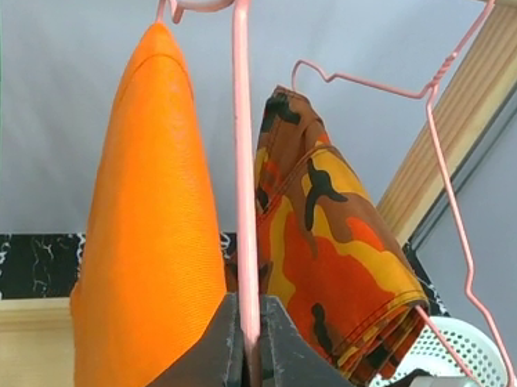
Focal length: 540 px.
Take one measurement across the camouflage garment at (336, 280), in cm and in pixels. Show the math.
True span ≈ 27.5 cm
Opposite edges: (257, 151), (393, 372)
Span in the image = sqrt((393 - 257)^2 + (372 - 151)^2) = 259 px
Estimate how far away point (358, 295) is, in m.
0.467
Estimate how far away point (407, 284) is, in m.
0.440
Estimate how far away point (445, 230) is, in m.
0.996
